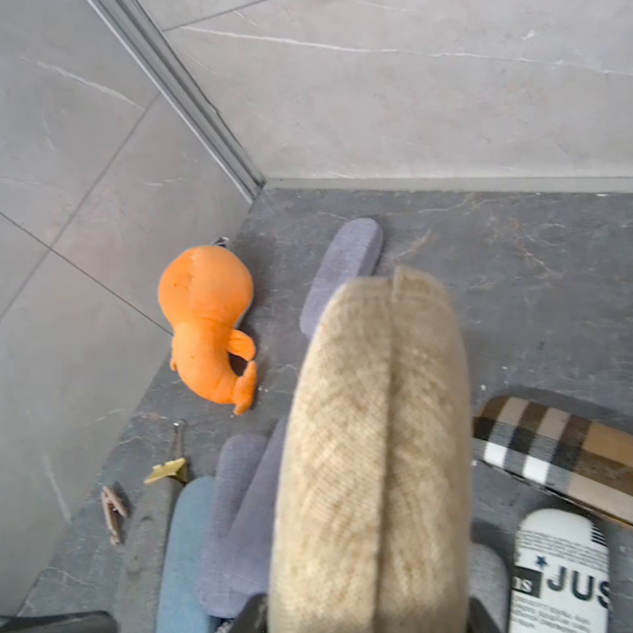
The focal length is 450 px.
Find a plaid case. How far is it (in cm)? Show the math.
Position in the image: (609, 471)
Edge pixels: (572, 502), (602, 424)
Size in pixels = sqrt((602 - 572)^2 + (502 - 424)^2) = 84 px
True size ≈ 5.9 cm
Depth = focal length * true size / size in pixels = 450 * 5.9 / 84 = 31.6 cm
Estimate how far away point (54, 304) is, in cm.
59.3
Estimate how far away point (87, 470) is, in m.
0.667
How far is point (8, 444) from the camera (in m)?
0.579
